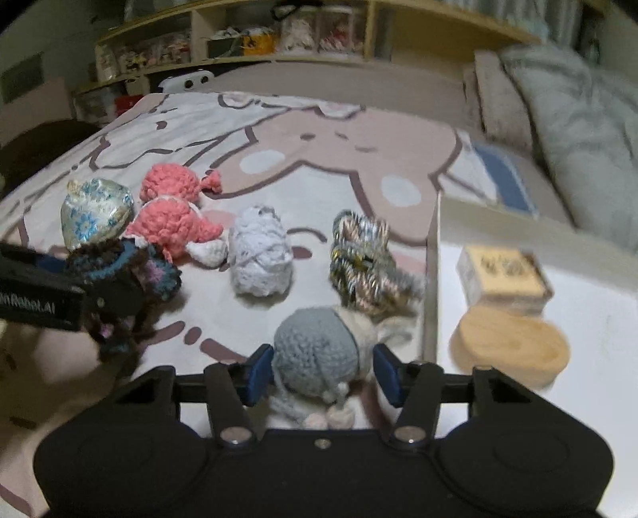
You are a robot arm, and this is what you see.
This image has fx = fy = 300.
- camera to point <121, 101> distance pls
- ~42.2 inches.
- Is it the case that point <455, 63> lies farther from the camera than point <115, 337>? Yes or no?
- Yes.
- Find the distance between point <303, 222> and the camera.
- ~10.6 inches.
- How much is the distance from point <115, 337> to point <157, 352>?
- ~1.3 inches.
- Estimate how far from the lens point <247, 65> is.
- ~36.2 inches.
- Point <232, 50>: less than 60 inches from camera? Yes or no?
- Yes.
- Estimate how far from the lens point <157, 352> is.
- ~6.7 inches.
- Now find how far point <121, 101> is from point <232, 50>.
- ~27.9 inches.
